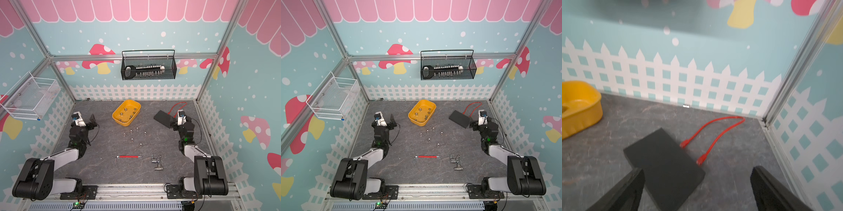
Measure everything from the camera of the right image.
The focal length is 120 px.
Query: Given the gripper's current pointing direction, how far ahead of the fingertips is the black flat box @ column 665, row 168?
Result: Something like 11.2 cm.
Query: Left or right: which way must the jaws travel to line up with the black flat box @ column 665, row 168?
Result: The answer is left.
